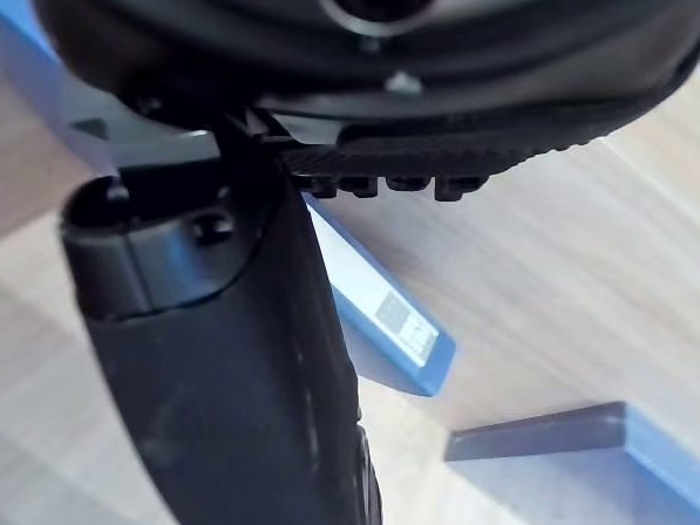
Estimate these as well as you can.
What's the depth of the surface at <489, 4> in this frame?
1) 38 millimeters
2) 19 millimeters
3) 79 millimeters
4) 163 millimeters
1)
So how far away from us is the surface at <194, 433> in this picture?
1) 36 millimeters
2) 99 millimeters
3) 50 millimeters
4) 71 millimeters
3)
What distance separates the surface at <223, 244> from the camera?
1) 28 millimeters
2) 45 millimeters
2)
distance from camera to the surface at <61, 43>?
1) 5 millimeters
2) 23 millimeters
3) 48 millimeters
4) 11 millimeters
3)
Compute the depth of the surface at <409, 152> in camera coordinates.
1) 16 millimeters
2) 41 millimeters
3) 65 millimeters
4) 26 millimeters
3)
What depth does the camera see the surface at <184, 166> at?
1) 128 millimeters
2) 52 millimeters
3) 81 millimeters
2)
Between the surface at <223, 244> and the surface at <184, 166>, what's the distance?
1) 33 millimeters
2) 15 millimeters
2)
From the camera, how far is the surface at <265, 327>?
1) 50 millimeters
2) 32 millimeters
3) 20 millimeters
1)
